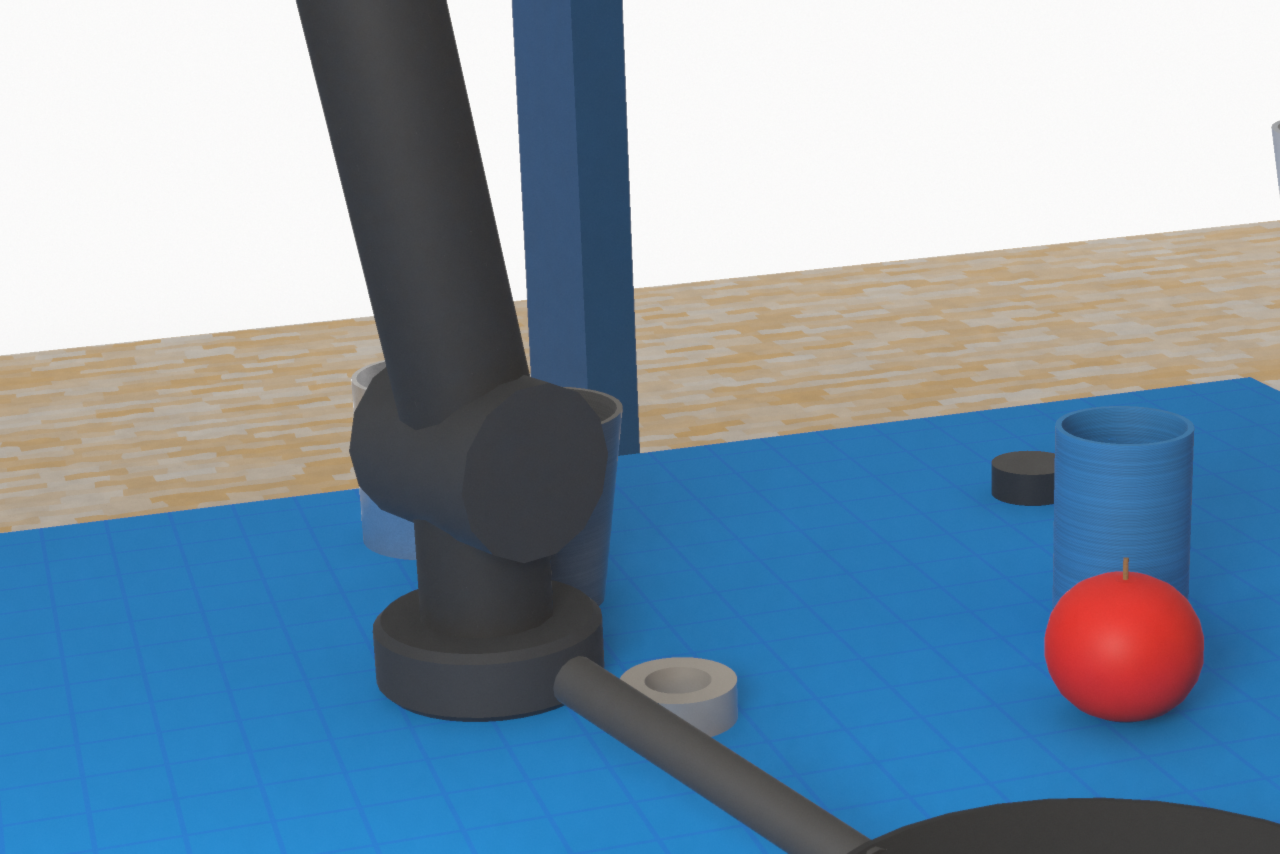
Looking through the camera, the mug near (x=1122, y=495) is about 1.16 m away.
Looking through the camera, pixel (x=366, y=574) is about 1.33 m away.
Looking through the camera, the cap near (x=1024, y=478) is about 1.39 m away.
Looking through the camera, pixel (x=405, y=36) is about 1.03 m away.
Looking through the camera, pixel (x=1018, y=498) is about 1.40 m away.
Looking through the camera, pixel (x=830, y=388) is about 5.00 m away.
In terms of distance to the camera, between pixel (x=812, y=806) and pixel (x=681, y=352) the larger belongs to pixel (x=681, y=352).
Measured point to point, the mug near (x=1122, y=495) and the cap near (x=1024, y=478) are 0.23 m apart.
